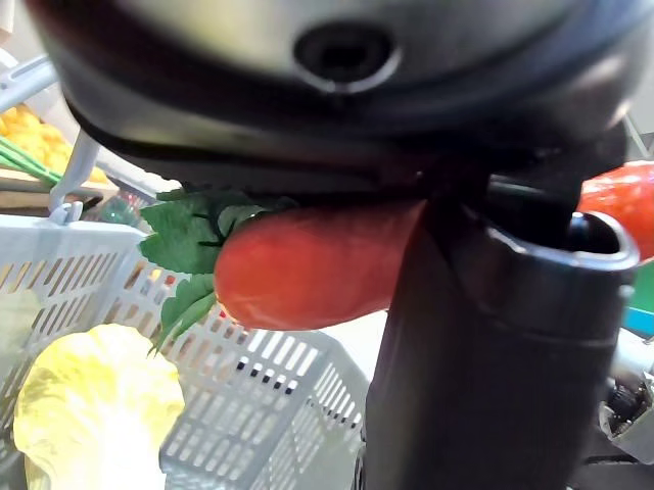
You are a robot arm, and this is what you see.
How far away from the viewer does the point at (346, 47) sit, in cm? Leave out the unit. 4.3
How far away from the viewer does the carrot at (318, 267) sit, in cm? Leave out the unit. 7.9
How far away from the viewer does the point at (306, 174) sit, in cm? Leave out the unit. 6.2
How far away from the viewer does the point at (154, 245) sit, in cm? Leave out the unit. 9.4
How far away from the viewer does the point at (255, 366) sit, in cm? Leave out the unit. 33.0
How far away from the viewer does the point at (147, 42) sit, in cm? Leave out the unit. 4.2
